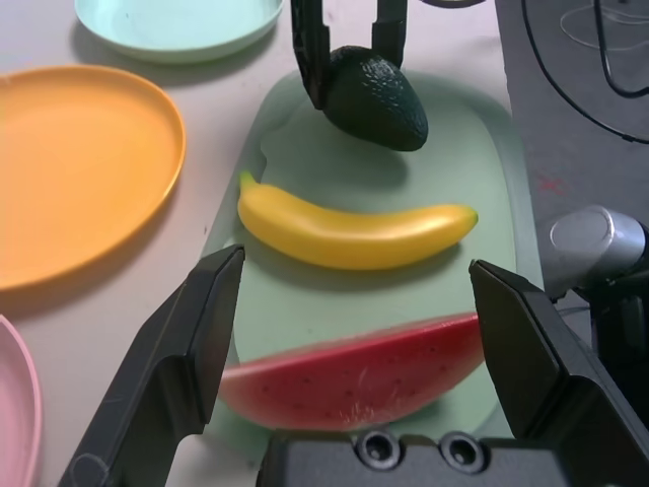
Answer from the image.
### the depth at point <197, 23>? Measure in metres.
0.388

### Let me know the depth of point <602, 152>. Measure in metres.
1.429

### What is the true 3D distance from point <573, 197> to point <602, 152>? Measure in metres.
0.267

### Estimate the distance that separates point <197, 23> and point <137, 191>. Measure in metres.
0.215

